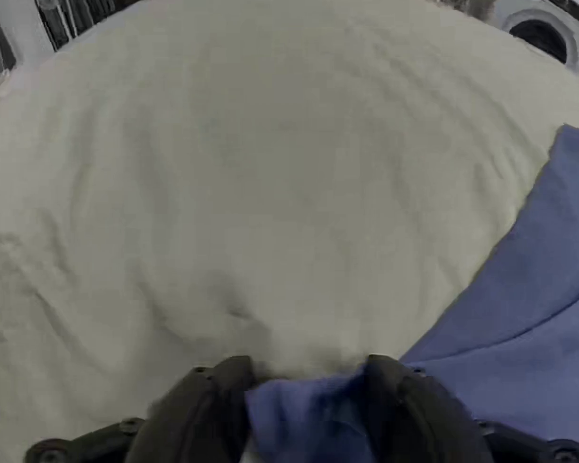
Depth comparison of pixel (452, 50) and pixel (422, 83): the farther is pixel (452, 50).
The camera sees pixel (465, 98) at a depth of 20.8 cm.
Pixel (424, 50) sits 26.1 cm from the camera.
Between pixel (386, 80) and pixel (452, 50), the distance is 19.2 cm.
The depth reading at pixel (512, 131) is 18.9 cm.
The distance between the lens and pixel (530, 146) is 18.3 cm.
